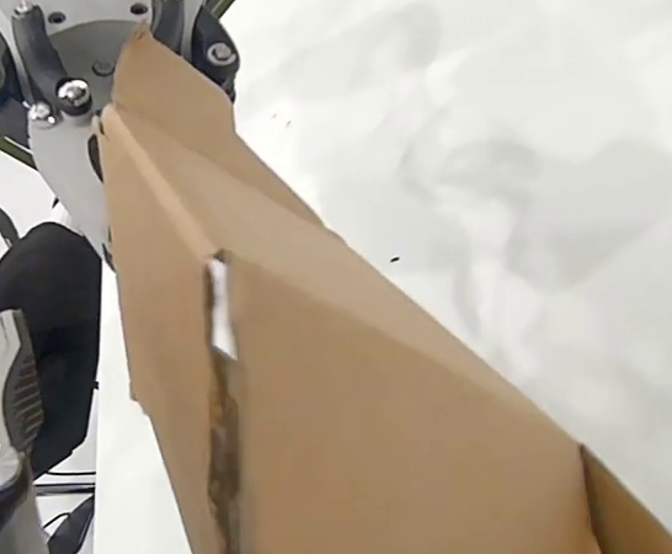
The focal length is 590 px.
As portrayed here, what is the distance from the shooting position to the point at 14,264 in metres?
0.673

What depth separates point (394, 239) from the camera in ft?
1.101

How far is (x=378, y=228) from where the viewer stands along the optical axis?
0.346m

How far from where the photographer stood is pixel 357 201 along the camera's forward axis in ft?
1.193

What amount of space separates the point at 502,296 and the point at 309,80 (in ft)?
0.778

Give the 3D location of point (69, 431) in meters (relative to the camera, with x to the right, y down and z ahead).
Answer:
(-0.367, 0.215, 0.753)

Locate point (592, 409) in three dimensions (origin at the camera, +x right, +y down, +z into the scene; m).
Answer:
(0.092, 0.048, 0.241)

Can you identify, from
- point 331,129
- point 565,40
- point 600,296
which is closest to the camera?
point 600,296

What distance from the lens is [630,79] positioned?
28.6cm

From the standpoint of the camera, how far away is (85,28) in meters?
0.172

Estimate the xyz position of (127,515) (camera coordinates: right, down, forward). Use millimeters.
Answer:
(-146, 172, 393)

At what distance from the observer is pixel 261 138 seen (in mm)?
456

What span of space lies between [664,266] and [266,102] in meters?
0.312

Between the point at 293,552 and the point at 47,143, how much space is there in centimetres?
14.4

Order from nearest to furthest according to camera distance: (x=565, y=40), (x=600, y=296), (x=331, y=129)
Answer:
(x=600, y=296)
(x=565, y=40)
(x=331, y=129)

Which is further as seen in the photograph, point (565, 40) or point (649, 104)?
point (565, 40)

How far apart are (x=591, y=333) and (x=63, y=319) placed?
579 mm

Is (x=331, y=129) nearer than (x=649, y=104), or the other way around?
(x=649, y=104)

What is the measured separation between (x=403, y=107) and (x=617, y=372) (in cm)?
19.5

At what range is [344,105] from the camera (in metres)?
0.405

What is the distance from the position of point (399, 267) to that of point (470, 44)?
0.429 ft

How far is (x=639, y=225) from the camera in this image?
25.9 cm
